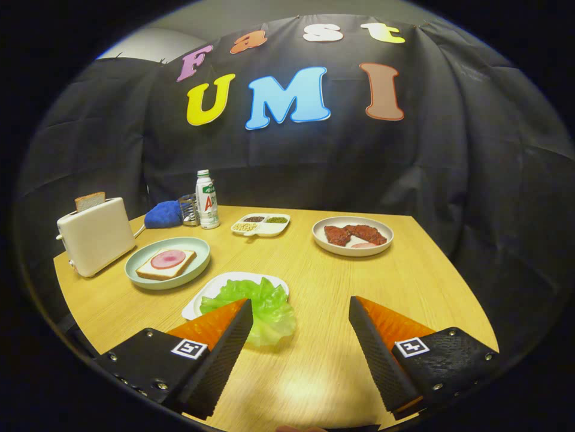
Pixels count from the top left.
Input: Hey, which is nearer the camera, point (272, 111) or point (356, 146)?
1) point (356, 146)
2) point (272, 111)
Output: 1)
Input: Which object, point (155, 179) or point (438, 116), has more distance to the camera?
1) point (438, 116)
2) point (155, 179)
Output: 2)
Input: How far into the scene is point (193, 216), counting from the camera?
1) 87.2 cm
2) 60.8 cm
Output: 2)
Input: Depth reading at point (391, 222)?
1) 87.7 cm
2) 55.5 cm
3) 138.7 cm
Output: 2)
